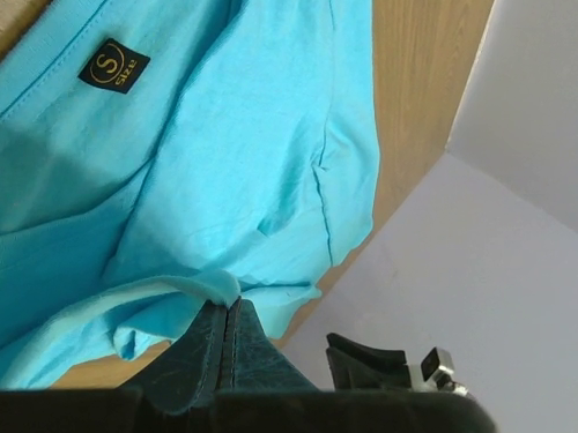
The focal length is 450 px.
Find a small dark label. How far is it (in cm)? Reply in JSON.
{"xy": [115, 67], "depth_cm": 14.6}
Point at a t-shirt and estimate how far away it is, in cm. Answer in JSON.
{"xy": [61, 223], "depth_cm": 17.9}
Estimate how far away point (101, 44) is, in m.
0.144
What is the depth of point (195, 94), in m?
0.191
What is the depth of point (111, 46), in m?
0.142
